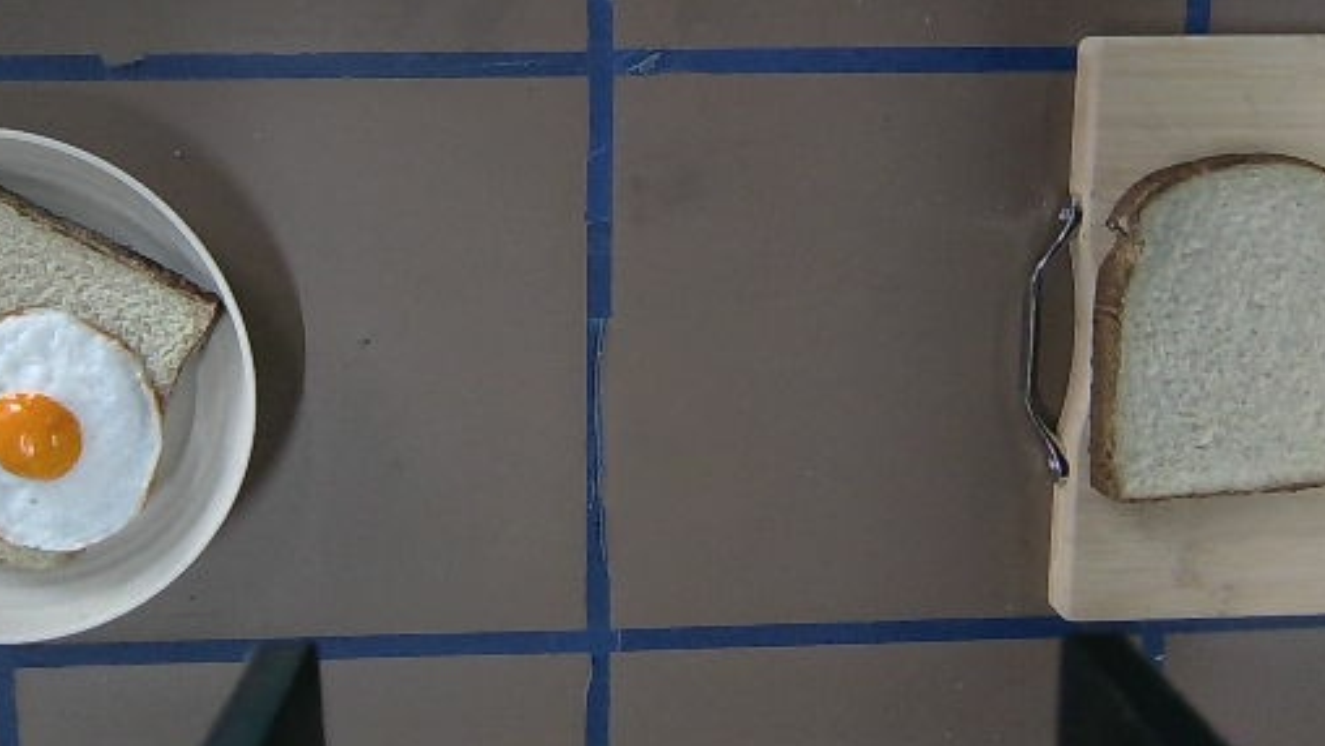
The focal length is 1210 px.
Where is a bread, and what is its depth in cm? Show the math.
Location: (1232, 280)
Edge pixels: (1226, 155), (1231, 491)
Span in the image = sqrt((1231 - 1226)^2 + (491 - 155)^2) = 336 px
Actual span: about 13.4 cm
Depth = focal length * actual span / span in the image = 1210 * 13.4 / 336 = 48.3 cm
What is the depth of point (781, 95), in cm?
47.5
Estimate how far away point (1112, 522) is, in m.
0.490
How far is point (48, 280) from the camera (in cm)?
44.9
